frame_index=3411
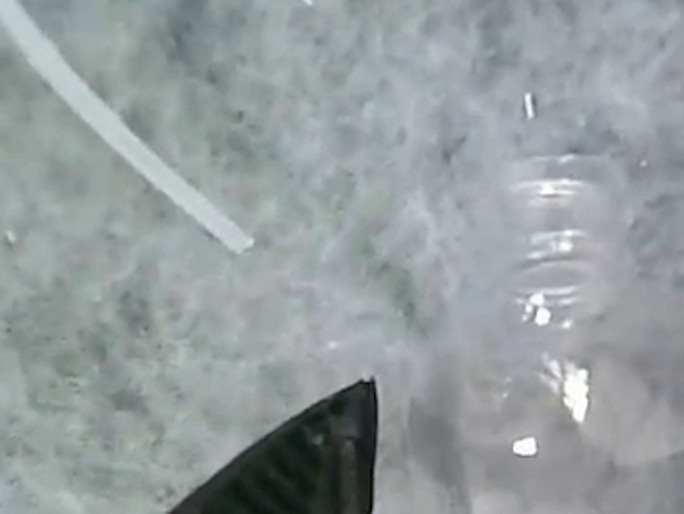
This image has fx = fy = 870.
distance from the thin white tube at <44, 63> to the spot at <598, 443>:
10 cm
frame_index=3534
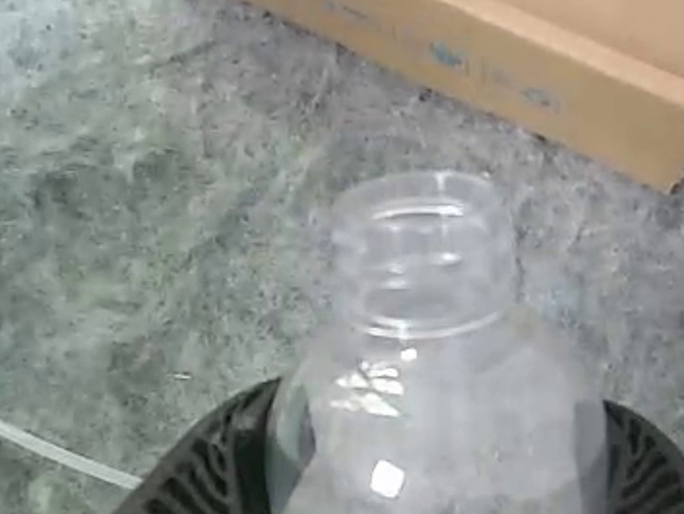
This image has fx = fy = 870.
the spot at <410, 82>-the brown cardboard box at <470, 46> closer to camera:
The brown cardboard box at <470, 46>
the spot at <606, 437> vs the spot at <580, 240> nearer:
The spot at <606, 437>
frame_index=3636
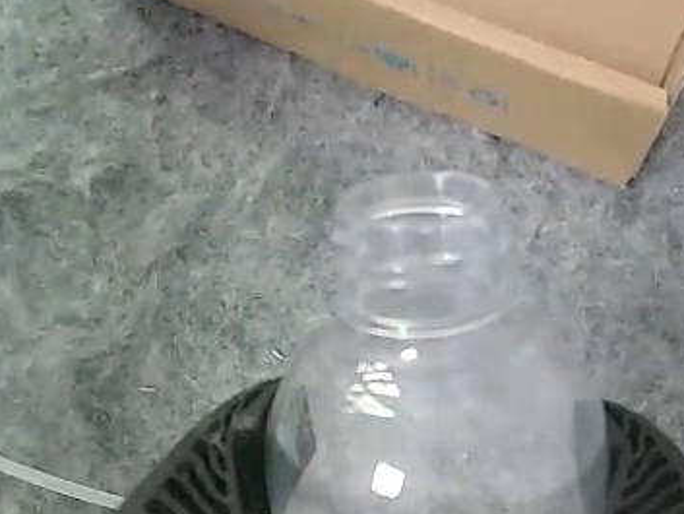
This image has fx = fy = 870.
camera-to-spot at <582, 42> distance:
24 cm
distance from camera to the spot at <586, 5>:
24 cm
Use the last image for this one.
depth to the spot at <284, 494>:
12 cm
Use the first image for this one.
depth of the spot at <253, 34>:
12 cm
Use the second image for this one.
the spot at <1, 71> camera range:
26 cm
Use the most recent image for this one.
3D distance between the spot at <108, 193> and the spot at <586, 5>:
14 cm
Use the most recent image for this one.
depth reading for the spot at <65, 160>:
25 cm
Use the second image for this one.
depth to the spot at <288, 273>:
23 cm
